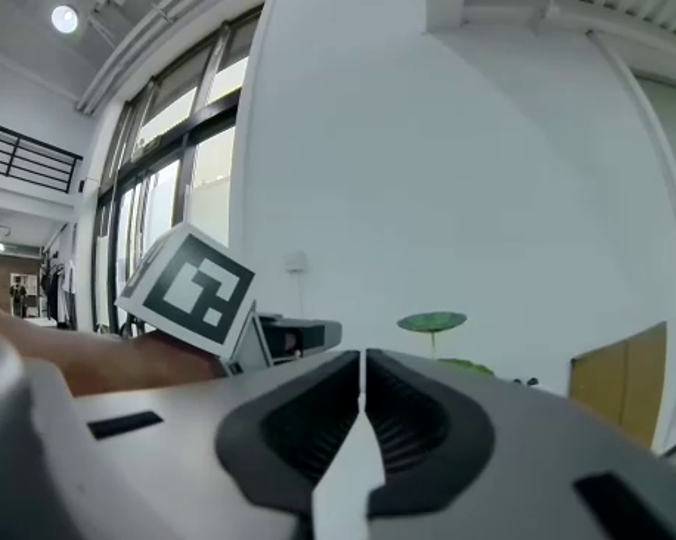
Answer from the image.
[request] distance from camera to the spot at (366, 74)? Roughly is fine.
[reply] Looks like 835 mm.
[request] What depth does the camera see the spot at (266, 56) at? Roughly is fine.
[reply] I'd say 1065 mm.
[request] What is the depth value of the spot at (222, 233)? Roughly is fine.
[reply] It's about 1552 mm away.
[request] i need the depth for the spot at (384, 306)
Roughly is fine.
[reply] It's about 825 mm away.
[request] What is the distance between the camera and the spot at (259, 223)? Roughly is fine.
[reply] 1016 mm, roughly.
